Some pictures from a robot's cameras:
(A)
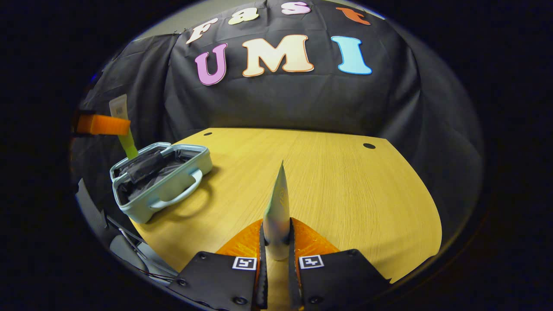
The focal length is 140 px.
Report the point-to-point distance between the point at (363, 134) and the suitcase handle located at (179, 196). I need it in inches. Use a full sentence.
Measured point to point, the point at (363, 134) and the suitcase handle located at (179, 196) are 31.1 inches apart.
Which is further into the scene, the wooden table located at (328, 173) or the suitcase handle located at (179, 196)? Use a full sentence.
Seen from the camera, of the wooden table located at (328, 173) and the suitcase handle located at (179, 196) the further one is the wooden table.
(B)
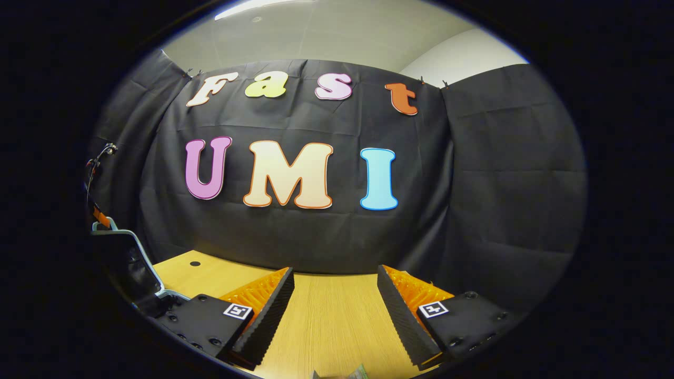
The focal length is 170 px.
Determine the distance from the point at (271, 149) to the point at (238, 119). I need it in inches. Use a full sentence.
The vector from the point at (271, 149) to the point at (238, 119) has a length of 10.2 inches.
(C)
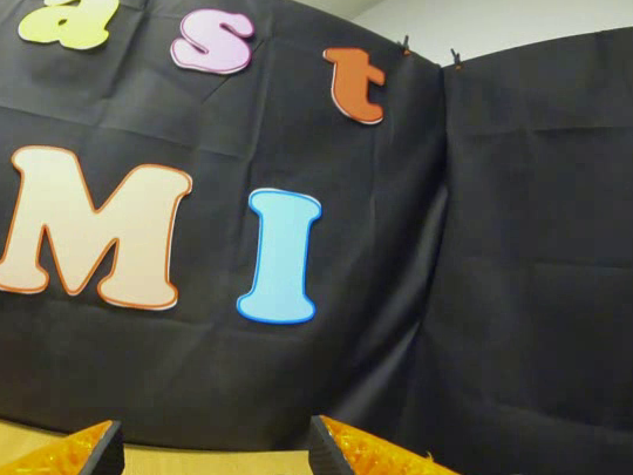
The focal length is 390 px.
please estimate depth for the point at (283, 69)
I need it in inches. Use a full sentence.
In this image, the depth of the point at (283, 69) is roughly 32.9 inches.
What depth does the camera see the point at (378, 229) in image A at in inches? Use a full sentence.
The point at (378, 229) in image A lies at roughly 7.1 inches from the camera.
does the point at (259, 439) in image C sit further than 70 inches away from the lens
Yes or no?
no
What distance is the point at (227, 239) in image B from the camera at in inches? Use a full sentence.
Relative to the camera, the point at (227, 239) in image B sits at a depth of 22.9 inches.
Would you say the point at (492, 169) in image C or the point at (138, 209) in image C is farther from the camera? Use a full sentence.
Between the point at (492, 169) in image C and the point at (138, 209) in image C, the one lying at greater depth is the point at (492, 169) in image C.
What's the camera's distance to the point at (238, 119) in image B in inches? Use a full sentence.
The distance between the lens and the point at (238, 119) in image B is 23.5 inches.
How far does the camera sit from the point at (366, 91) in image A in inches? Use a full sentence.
Along the camera's viewing axis, the point at (366, 91) in image A is 18.6 inches out.
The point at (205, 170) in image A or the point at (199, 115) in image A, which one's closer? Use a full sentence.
Between the point at (205, 170) in image A and the point at (199, 115) in image A, the nearer to the camera turns out to be the point at (205, 170) in image A.
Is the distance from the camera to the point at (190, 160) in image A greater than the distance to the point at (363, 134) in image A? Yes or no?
no
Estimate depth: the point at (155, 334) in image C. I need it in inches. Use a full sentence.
The distance from the camera to the point at (155, 334) in image C is 23.5 inches.
